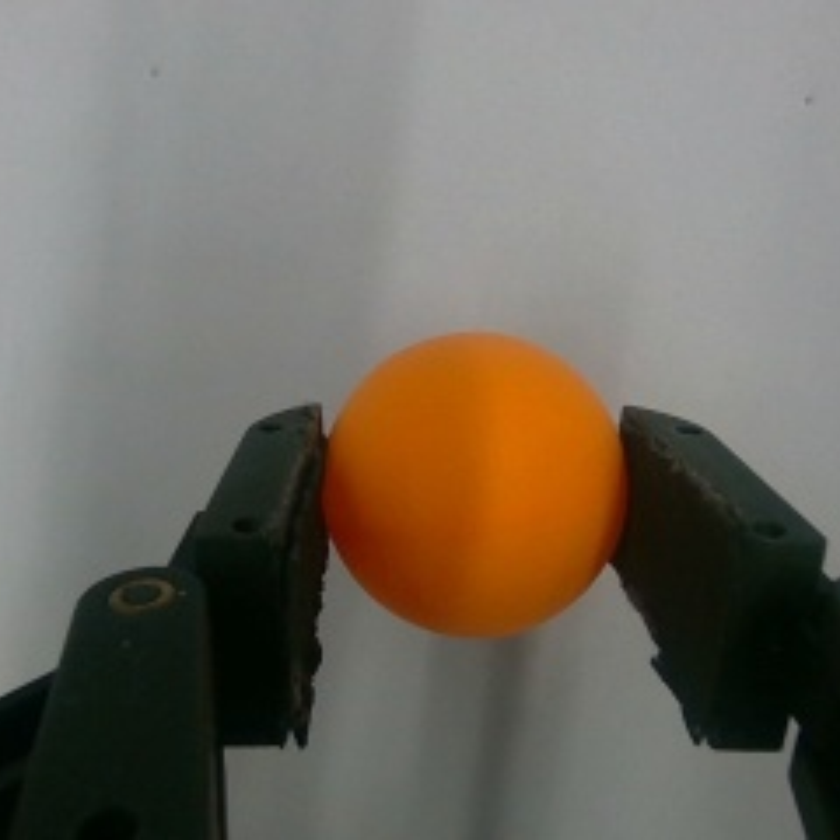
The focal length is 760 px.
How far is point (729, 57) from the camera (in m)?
0.139
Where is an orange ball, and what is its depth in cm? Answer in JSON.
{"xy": [474, 484], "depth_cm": 7.9}
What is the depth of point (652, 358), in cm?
14.4
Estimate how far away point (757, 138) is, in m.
0.139
